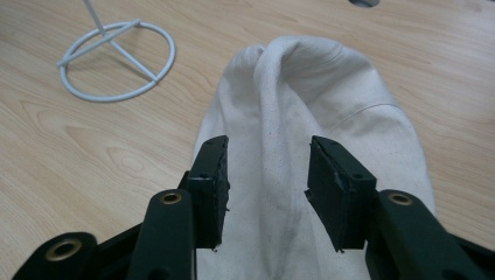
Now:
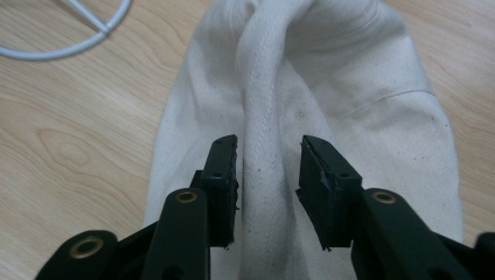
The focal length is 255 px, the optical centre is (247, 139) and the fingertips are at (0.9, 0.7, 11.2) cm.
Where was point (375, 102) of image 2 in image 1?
[354, 114]
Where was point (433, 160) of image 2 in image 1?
[404, 152]
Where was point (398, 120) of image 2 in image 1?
[374, 127]
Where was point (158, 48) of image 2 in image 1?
[193, 90]
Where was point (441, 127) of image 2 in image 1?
[406, 129]
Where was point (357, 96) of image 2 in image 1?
[341, 110]
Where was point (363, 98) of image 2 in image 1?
[345, 112]
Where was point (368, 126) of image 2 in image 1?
[353, 133]
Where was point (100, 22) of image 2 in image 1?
[153, 74]
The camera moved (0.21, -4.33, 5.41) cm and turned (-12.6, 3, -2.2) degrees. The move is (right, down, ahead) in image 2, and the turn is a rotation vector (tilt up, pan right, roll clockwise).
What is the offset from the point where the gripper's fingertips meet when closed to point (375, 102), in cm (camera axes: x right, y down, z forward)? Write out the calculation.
In image 1: (354, 114)
Lens distortion: small
With the camera's turn undone = (354, 114) rotated by (12.6, -3, 2.2) degrees = (345, 60)
Parallax in y = 60 - 102 = -42 px
Pixels from centre = 60 - 139 = -79 px
Depth = (focal length · move down - pixels from centre · move ahead) / parallax = (255 · (-4.33) - (-79) · 5.41) / (-42) = (-1104.15 - (-427.39)) / (-42) = -676.76 / (-42) = 16.1 cm
Right of the camera = (x - centre x) · depth / focal length = (375 - 247) · 16.1 / 255 = 8.1 cm
Down from the camera = (y - centre y) · depth / focal length = (102 - 139) · 16.1 / 255 = -2.3 cm
From the fingertips = (right, down, depth) - fingertips = (8.1, -2.3, 16.1) - (0.9, 0.7, 11.2) = (7.2, -3.0, 4.9) cm
Would closing now pinch that exact spot? no
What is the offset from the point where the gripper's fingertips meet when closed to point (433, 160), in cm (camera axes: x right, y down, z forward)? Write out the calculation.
In image 1: (404, 152)
Lens distortion: small
With the camera's turn undone = (404, 152) rotated by (12.6, -3, 2.2) degrees = (388, 102)
Parallax in y = 102 - 160 = -58 px
Pixels from centre = 102 - 139 = -37 px
Depth = (focal length · move down - pixels from centre · move ahead) / parallax = (255 · (-4.33) - (-37) · 5.41) / (-58) = (-1104.15 - (-200.17)) / (-58) = -903.98 / (-58) = 15.6 cm
Right of the camera ≈ 11.6 cm
Down from the camera ≈ 1.3 cm
From the fingertips = (right, down, depth) - fingertips = (11.6, 1.3, 15.6) - (0.9, 0.7, 11.2) = (10.7, 0.6, 4.4) cm
Would closing now pinch that exact spot? no
